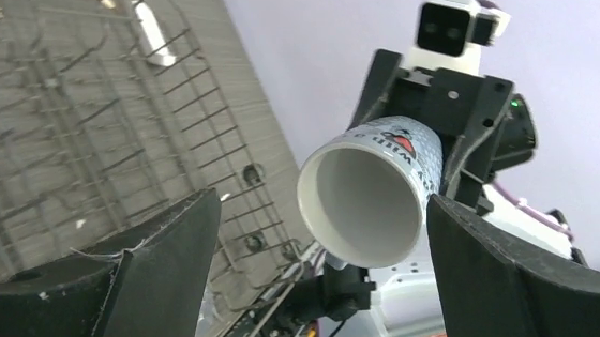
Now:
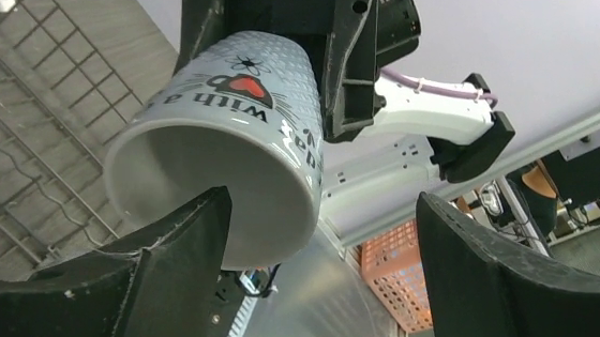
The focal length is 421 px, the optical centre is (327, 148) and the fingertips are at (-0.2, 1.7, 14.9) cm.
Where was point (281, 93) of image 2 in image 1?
[421, 154]
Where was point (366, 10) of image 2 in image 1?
[492, 126]
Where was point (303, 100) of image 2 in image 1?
[433, 164]
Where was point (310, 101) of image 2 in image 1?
[436, 167]
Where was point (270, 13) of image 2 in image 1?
[419, 112]
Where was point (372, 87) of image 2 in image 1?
[481, 185]
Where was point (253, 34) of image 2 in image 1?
[408, 119]
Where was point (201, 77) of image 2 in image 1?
[377, 130]
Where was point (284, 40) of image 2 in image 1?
[428, 128]
